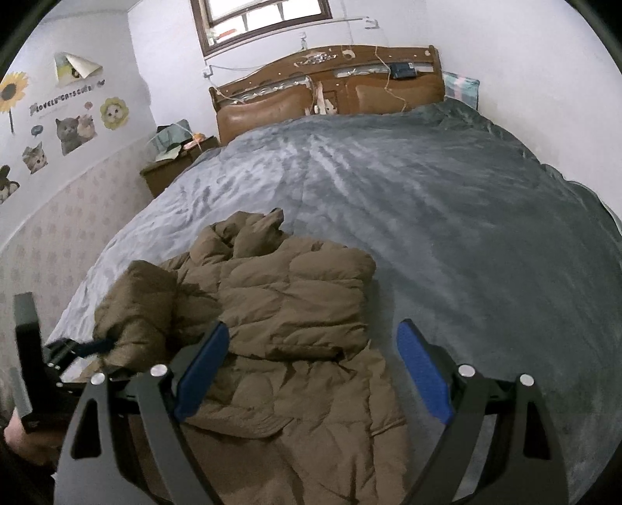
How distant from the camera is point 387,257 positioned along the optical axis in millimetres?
414

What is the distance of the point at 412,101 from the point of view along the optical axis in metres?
1.276

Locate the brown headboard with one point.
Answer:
[331,93]

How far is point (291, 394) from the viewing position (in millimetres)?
225

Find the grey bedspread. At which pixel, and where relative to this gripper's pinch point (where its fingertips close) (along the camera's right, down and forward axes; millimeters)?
(446, 232), offset (267, -84, 292)

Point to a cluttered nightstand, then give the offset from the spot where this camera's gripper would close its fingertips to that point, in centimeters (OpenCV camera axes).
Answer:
(170, 163), offset (-111.8, -78.0, 145.0)

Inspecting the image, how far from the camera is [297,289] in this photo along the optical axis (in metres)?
0.316

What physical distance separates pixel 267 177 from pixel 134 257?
0.555 m

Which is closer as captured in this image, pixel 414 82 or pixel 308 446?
pixel 308 446

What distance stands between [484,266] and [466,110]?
4.115 ft

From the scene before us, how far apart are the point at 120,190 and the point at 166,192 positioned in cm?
84.3

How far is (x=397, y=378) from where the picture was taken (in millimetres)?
246

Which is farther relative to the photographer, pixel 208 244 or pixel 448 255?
pixel 208 244

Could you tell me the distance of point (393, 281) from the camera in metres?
0.369

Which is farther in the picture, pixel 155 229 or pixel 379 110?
pixel 379 110

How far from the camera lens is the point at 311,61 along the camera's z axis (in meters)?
1.336

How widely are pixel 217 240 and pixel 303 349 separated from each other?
30.6 centimetres

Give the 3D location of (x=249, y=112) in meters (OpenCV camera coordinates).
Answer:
(-0.471, -1.103, 1.557)

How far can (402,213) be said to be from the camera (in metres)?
0.504

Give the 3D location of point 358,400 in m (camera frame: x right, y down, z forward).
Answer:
(0.047, 0.144, 0.209)
